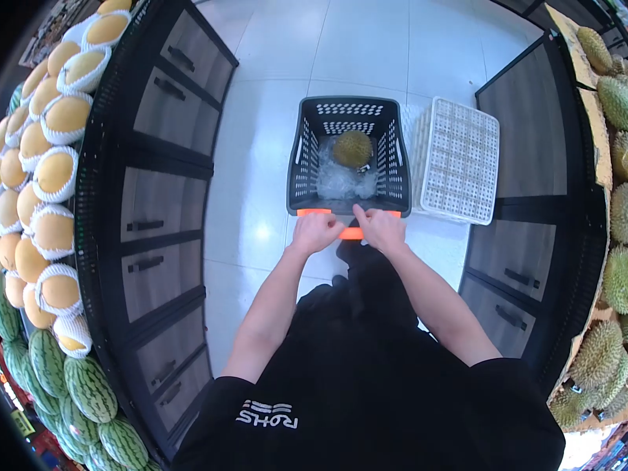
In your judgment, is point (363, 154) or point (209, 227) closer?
point (363, 154)

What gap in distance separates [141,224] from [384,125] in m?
1.149

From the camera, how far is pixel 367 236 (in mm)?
473

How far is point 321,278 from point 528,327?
40.48 inches

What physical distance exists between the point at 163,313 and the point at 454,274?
162.0 cm

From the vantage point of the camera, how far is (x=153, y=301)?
0.923 meters

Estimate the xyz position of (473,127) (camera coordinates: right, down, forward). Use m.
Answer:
(0.755, -0.536, 0.895)

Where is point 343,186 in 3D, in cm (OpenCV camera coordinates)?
(14.7, -24.7, 118.8)

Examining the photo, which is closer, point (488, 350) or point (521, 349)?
point (488, 350)

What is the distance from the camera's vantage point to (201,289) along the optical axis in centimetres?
136.8

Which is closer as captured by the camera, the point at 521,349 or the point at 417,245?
the point at 521,349

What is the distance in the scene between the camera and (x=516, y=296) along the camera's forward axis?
712mm

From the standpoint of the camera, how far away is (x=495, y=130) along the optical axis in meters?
0.871

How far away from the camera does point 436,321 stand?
0.328 m

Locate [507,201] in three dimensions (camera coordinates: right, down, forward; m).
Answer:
(0.914, -0.172, 0.868)

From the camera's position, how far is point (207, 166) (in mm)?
1263

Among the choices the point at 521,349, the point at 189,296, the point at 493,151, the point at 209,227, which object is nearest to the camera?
the point at 521,349

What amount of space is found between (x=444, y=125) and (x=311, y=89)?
77.4 cm

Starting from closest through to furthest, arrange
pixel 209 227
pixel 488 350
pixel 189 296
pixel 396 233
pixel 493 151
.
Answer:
pixel 488 350 → pixel 396 233 → pixel 493 151 → pixel 189 296 → pixel 209 227

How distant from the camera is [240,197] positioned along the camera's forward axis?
4.487 ft

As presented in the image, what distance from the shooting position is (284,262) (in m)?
0.437

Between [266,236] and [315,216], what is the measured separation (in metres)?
0.929

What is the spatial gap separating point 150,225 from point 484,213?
1544mm
